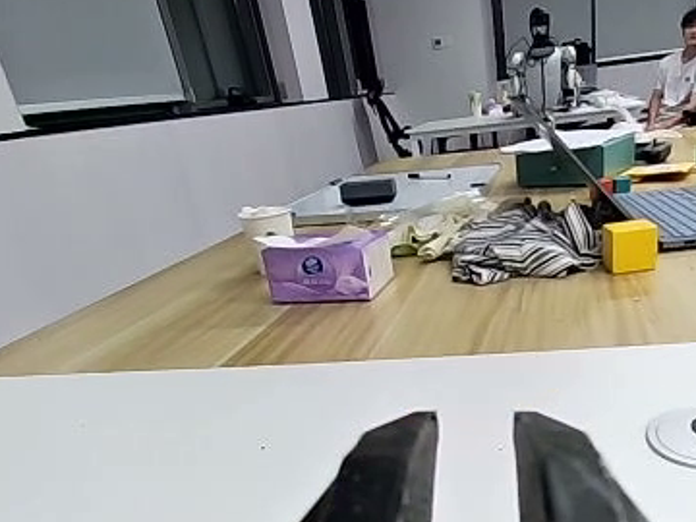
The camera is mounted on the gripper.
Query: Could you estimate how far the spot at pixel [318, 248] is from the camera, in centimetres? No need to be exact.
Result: 65 centimetres.
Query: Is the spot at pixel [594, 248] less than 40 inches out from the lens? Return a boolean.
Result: True
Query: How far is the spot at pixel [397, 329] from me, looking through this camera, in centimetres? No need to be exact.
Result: 54 centimetres.
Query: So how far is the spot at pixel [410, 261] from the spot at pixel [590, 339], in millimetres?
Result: 334 millimetres.
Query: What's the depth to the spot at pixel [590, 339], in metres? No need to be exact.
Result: 0.45 metres.
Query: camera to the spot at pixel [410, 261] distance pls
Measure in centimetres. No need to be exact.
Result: 76 centimetres.
